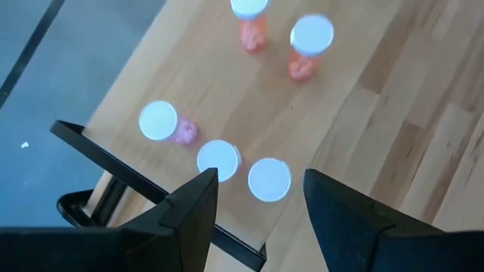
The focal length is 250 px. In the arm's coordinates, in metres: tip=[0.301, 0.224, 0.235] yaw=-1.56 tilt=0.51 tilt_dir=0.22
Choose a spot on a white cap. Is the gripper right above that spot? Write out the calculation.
White cap: at (269, 173)
Spot straight below the gripper: (268, 179)
Error right in the picture ≈ 0.001 m
Error up in the picture ≈ 0.003 m
Picture right, in the arm's axes = (cos(yaw), sin(yaw)) = (cos(-1.56), sin(-1.56)) = (0.011, -1.000)
Picture up, in the arm's axes = (-sin(yaw), cos(yaw)) = (1.000, 0.011)
Move = error right * picture right + error up * picture up = 0.001 * (0.011, -1.000) + 0.003 * (1.000, 0.011) = (0.003, -0.001) m
New position = tip + move = (0.301, 0.224) + (0.003, -0.001) = (0.304, 0.223) m
Distance to move = sqrt(0.003^2 + (-0.001)^2) = 0.003 m
Lined up (within 0.02 m)? 0.003 < 0.02, so yes
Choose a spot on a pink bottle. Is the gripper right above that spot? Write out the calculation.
Pink bottle: at (165, 125)
Spot straight below the gripper: (268, 179)
Error right in the picture ≈ -0.066 m
Error up in the picture ≈ 0.034 m
Picture right, in the arm's axes = (cos(yaw), sin(yaw)) = (cos(-1.56), sin(-1.56)) = (0.011, -1.000)
Picture up, in the arm's axes = (-sin(yaw), cos(yaw)) = (1.000, 0.011)
Move = error right * picture right + error up * picture up = -0.066 * (0.011, -1.000) + 0.034 * (1.000, 0.011) = (0.033, 0.066) m
New position = tip + move = (0.301, 0.224) + (0.033, 0.066) = (0.334, 0.290) m
Distance to move = sqrt(0.033^2 + 0.066^2) = 0.074 m
Lined up (within 0.02 m)? 0.074 >= 0.02, so no
